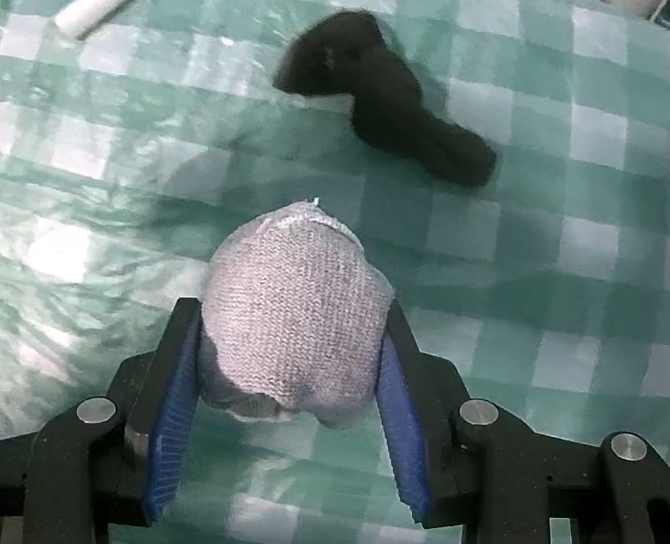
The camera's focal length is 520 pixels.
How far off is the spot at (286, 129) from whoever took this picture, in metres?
The camera is 0.253 metres from the spot at (286, 129).
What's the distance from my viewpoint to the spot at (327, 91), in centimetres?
Somewhere near 24.6 centimetres.
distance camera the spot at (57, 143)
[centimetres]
It's roughly 25.8 centimetres from the lens.
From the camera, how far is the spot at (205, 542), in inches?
Its depth is about 10.3 inches.
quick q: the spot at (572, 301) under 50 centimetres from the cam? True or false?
true
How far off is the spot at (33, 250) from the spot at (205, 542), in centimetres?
Roughly 19.5 centimetres in a straight line.
